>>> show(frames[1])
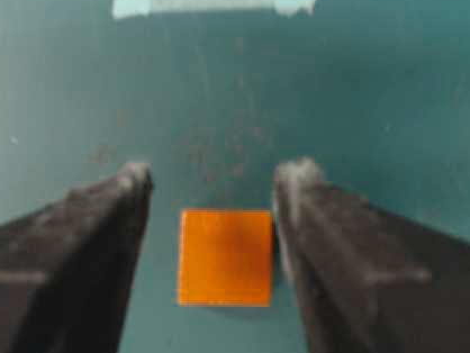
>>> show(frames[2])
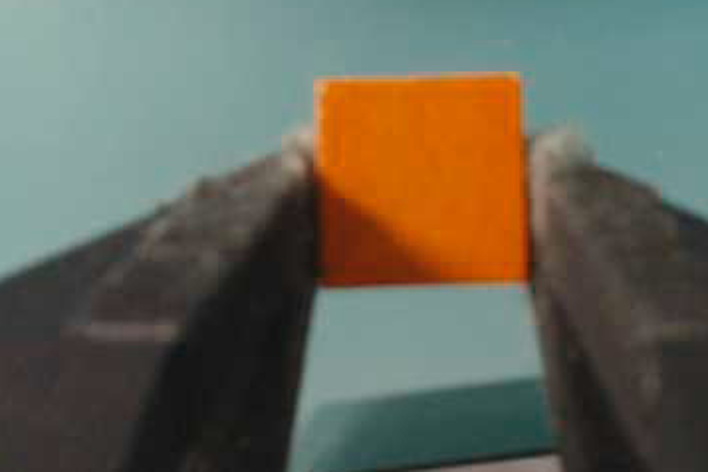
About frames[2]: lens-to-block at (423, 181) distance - 147 mm
